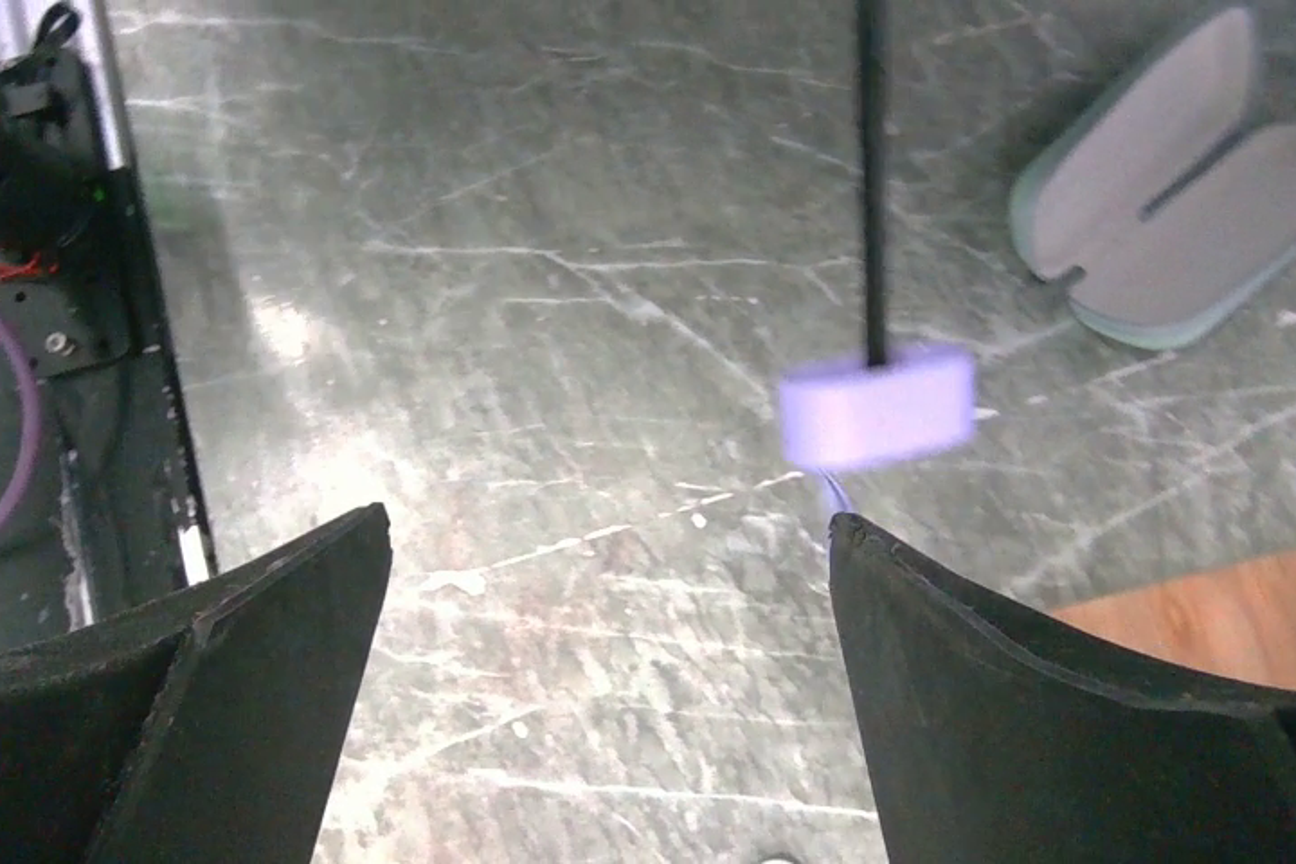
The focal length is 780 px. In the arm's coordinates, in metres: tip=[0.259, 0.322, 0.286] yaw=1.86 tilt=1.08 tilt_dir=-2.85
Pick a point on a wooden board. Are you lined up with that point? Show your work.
Wooden board: at (1269, 621)
Going straight down, the gripper lands at: (631, 569)
Error right in the picture: about 0.332 m
Error up in the picture: about -0.027 m
Picture right, in the arm's axes = (cos(yaw), sin(yaw)) = (cos(1.86), sin(1.86)) = (-0.285, 0.958)
Picture up, in the arm's axes = (-sin(yaw), cos(yaw)) = (-0.958, -0.285)
Move = error right * picture right + error up * picture up = 0.332 * (-0.285, 0.958) + (-0.027) * (-0.958, -0.285) = (-0.069, 0.326) m
Goal = tip + move = (0.259, 0.322) + (-0.069, 0.326) = (0.190, 0.648) m
Distance to move = sqrt((-0.069)^2 + 0.326^2) = 0.333 m
Lined up (within 0.02 m)? 0.333 >= 0.02, so no
